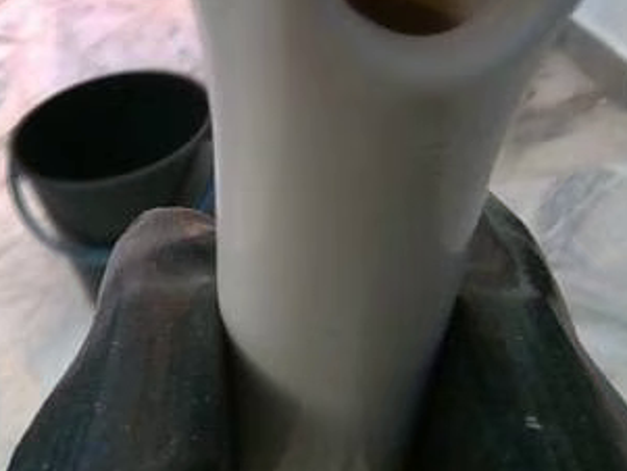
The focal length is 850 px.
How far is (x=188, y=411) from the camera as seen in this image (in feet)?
0.212

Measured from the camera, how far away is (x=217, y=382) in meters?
0.070

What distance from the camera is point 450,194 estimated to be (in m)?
0.065

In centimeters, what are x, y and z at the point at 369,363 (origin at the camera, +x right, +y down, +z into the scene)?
(0.5, 1.0, 7.1)

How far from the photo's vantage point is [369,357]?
0.232ft

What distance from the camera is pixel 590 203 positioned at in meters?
1.302

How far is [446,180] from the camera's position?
63 millimetres

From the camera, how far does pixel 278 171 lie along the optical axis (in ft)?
0.201

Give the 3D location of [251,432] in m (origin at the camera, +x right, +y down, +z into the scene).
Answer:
(-0.006, 0.018, 0.080)

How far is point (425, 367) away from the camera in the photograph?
76 millimetres

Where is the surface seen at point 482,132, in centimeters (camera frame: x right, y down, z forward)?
(1.3, -0.8, 6.6)

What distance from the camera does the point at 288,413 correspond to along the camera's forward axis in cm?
7.6
